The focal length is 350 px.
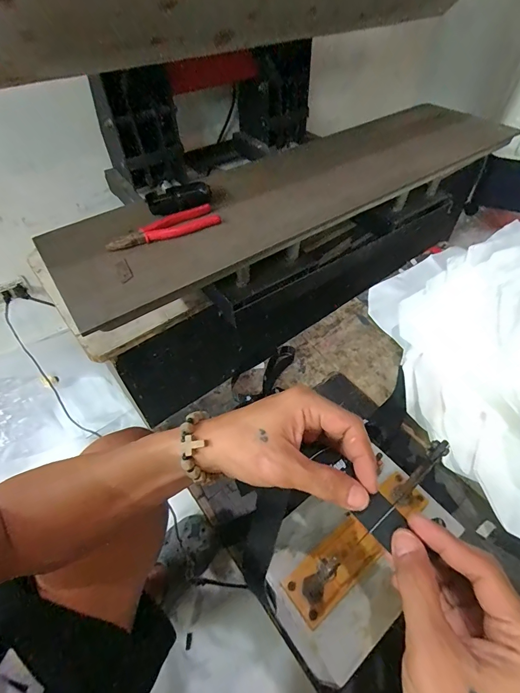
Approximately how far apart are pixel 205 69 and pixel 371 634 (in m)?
0.998

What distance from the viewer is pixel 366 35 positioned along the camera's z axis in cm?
116.1

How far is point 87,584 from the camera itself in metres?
0.377

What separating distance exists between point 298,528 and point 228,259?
0.357 metres

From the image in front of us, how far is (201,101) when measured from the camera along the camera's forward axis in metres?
0.860

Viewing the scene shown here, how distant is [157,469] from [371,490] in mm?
165

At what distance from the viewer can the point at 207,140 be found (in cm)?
103.2

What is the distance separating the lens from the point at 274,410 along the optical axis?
25.4 centimetres

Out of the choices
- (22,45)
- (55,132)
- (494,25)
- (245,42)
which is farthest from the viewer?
(494,25)

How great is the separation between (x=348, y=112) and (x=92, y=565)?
170.3 centimetres

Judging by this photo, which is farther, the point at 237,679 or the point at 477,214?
the point at 477,214

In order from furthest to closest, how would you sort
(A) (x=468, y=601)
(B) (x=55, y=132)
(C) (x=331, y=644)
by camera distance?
(B) (x=55, y=132)
(C) (x=331, y=644)
(A) (x=468, y=601)

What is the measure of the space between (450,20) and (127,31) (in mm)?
1659

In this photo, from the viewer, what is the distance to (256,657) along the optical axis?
64.0 centimetres

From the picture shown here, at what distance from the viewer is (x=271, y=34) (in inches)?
24.02

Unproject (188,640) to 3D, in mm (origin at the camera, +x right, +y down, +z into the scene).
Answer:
(-136, 558, 659)

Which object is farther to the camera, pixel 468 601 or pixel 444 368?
pixel 444 368

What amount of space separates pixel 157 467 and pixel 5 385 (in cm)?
87.7

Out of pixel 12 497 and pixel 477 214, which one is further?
pixel 477 214

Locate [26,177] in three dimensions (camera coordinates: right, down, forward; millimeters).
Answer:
(-602, -436, 892)

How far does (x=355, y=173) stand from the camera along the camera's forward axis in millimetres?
690

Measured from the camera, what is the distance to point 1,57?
393 mm

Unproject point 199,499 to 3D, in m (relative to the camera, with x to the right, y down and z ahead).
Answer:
(-0.081, 0.204, 0.462)
